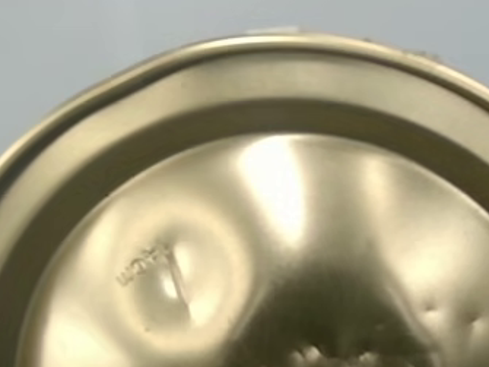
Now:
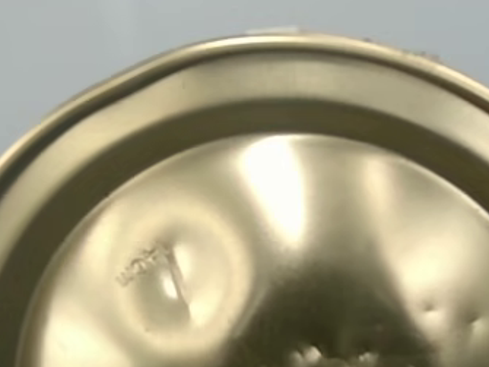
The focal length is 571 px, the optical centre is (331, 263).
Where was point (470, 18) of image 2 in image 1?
[469, 17]
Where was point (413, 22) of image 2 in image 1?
[412, 21]
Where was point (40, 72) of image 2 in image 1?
[38, 72]
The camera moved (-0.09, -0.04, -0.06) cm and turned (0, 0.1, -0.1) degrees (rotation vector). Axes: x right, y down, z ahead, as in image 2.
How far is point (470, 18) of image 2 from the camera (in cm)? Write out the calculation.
Match in image 1: (469, 17)
Lens distortion: small
With the camera's turn undone = (469, 17) rotated by (0, -0.1, 0.1) degrees = (468, 17)
Disparity in x = 468 - 470 = -2 px, too small to triangulate
Estimated depth ~ 33.9 cm
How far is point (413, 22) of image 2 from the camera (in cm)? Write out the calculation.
Match in image 1: (412, 21)
Lens distortion: small
With the camera's turn undone = (412, 21) rotated by (0, -0.1, 0.1) degrees = (411, 21)
Disparity in x = 411 - 413 = -2 px, too small to triangulate
Estimated depth ~ 34.1 cm
